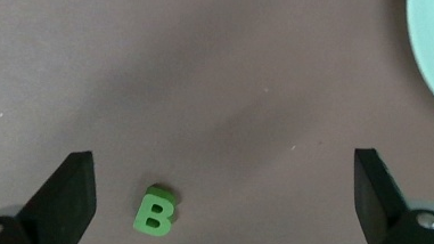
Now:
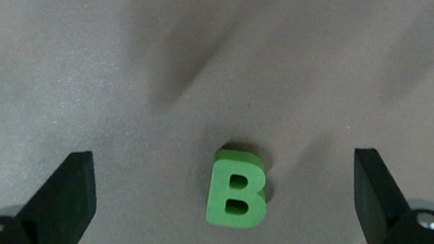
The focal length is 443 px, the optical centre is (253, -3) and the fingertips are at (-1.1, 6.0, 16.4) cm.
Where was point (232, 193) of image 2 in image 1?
[152, 214]
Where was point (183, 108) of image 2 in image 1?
[133, 158]
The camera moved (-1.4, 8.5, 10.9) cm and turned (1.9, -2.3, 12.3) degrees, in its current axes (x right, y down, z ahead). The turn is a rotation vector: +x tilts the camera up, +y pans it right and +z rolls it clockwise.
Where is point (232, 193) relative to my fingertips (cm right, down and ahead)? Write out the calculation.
Same point in image 1: (152, 214)
Lens distortion: too large to triangulate
Depth by eye ≈ 18.5 cm
Right of the camera = (x - centre x) · depth / focal length = (232 - 253) · 18.5 / 443 = -0.9 cm
Down from the camera = (y - centre y) · depth / focal length = (193 - (-3)) · 18.5 / 443 = 8.2 cm
From the fingertips = (right, down, depth) - fingertips = (-0.9, 8.2, 18.5) - (-1.1, 6.0, 16.4) = (0.2, 2.2, 2.1) cm
Between the fingers? no
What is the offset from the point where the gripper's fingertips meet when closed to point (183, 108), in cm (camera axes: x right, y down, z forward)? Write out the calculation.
Same point in image 1: (133, 158)
Lens distortion: small
Without the rotation = (133, 158) rotated by (-1.9, 2.3, -12.3) degrees = (189, 194)
Disparity in y = 194 - 108 = 86 px
Pixels from centre = 194 - (-3) = 197 px
Depth = (focal length · move down - pixels from centre · move ahead) / disparity = (443 · 8.5 - 197 · 10.9) / 86 = (3765.5 - 2147.3) / 86 = 1618.2 / 86 = 18.8 cm
Right of the camera = (x - centre x) · depth / focal length = (183 - 253) · 18.8 / 443 = -3.0 cm
Down from the camera = (y - centre y) · depth / focal length = (108 - (-3)) · 18.8 / 443 = 4.7 cm
From the fingertips = (right, down, depth) - fingertips = (-3.0, 4.7, 18.8) - (-1.1, 6.0, 16.4) = (-1.9, -1.3, 2.4) cm
Between the fingers? no
